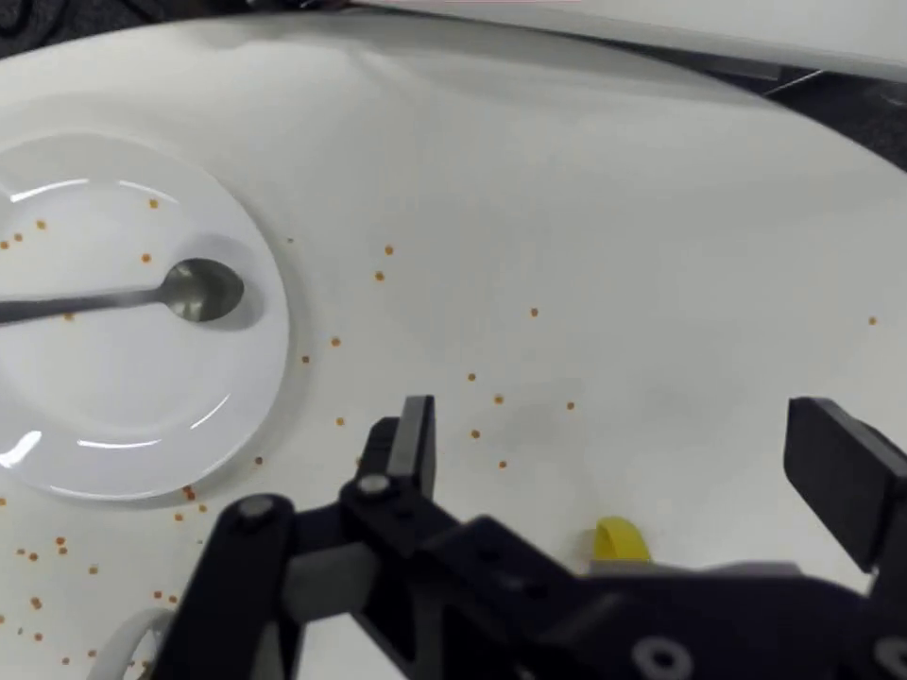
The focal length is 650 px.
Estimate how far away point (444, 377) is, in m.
0.357
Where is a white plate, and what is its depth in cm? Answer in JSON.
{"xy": [110, 399], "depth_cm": 34.5}
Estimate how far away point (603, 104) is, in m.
0.337
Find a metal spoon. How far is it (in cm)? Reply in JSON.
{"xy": [198, 291], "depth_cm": 32.0}
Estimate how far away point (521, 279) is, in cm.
35.0
